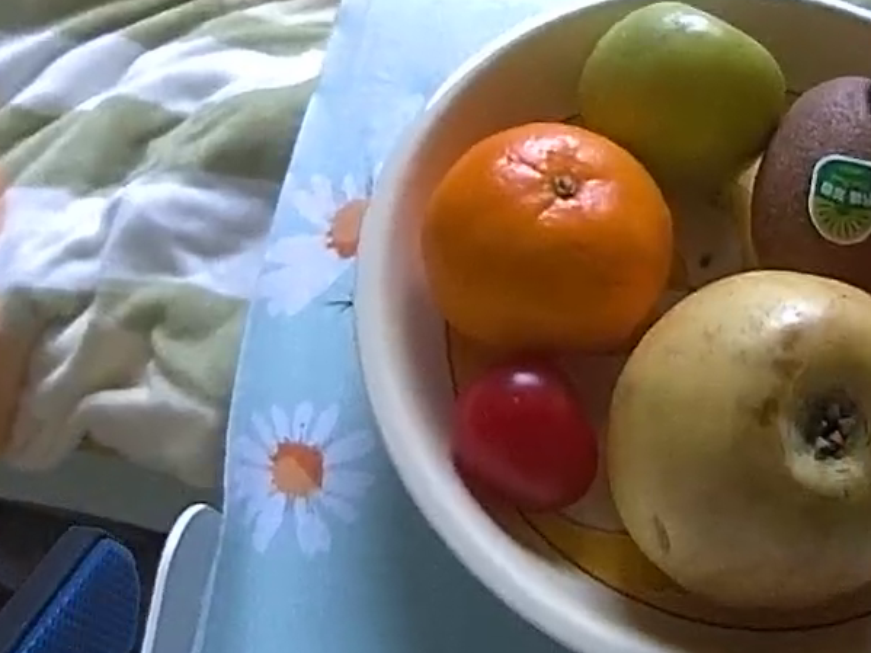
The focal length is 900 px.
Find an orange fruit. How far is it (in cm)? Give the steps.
Location: (550, 237)
Edge pixels: (420, 237), (672, 237)
Size in the image = 672 - 420 = 252 px
Physical size ≈ 5.6 cm
Distance = focal length * physical size / size in the image = 900 * 5.6 / 252 = 20.0 cm
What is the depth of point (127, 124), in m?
0.514
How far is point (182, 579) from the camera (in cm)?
17.1
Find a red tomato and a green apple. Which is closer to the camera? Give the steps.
Red tomato: at (518, 426), depth ≈ 18.9 cm
Green apple: at (687, 92), depth ≈ 21.5 cm
Depths: 18.9 < 21.5
Closer to the camera: red tomato
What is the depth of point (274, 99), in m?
0.473
